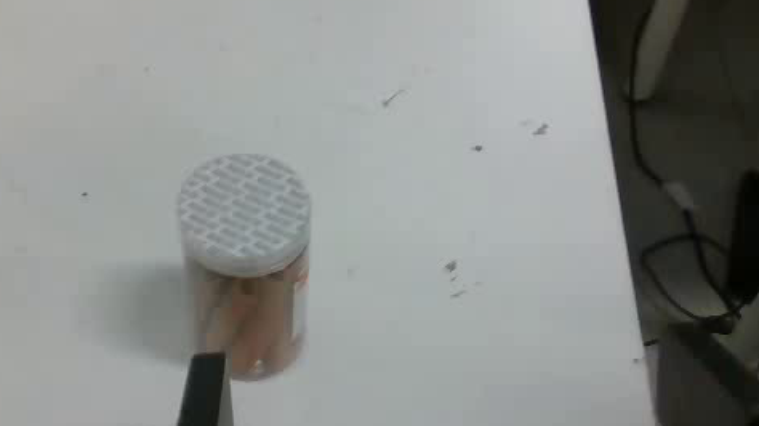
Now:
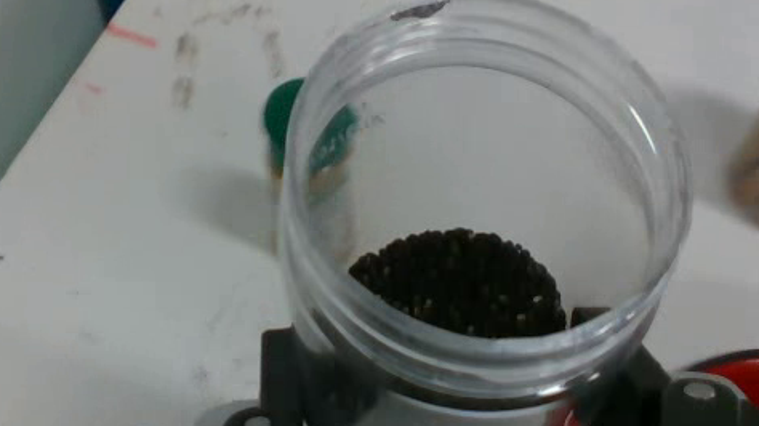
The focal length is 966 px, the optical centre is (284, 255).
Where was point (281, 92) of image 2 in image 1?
out of view
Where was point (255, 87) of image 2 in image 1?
out of view
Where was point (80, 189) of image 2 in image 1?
out of view
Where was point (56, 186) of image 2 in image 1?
out of view
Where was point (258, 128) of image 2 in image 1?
out of view
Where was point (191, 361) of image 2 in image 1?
out of view
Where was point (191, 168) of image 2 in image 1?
out of view
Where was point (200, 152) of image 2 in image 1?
out of view
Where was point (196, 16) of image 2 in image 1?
out of view
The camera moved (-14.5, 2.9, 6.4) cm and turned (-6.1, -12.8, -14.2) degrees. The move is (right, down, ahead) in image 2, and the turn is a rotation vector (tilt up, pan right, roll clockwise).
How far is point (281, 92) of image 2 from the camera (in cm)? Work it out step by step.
Same point in image 1: out of view, so can't triangulate
Estimated depth ≈ 38.2 cm
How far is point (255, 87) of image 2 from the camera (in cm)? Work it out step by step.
Same point in image 1: out of view, so can't triangulate
Estimated depth ≈ 50.9 cm
